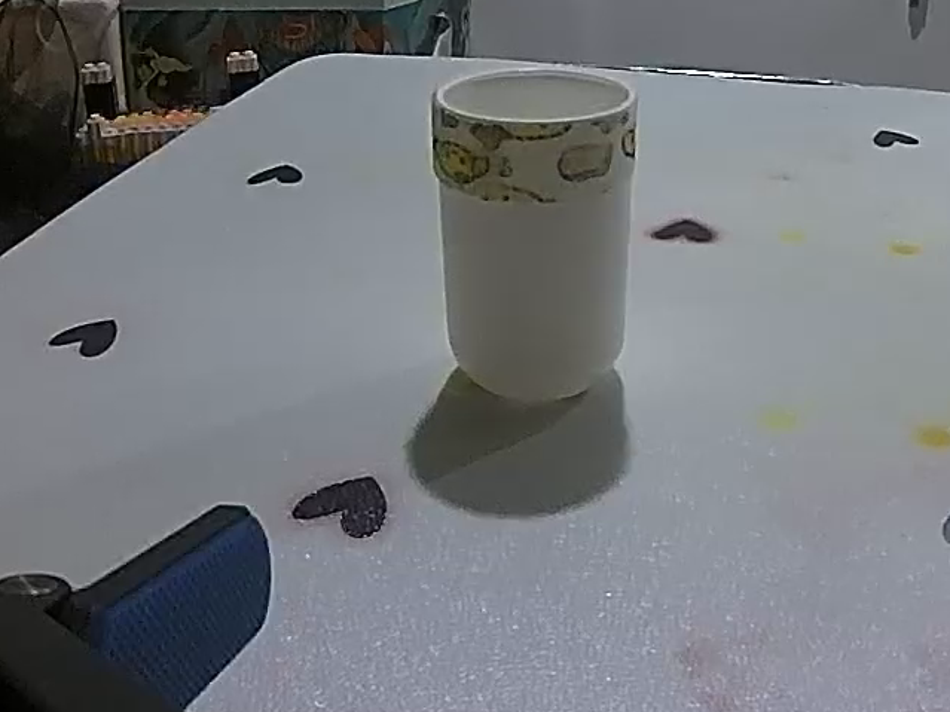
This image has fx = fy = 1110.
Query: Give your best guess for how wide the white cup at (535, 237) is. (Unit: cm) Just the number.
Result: 5.9
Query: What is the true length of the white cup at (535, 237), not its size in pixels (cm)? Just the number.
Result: 11.0
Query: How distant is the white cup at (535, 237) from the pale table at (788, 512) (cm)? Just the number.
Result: 10.9
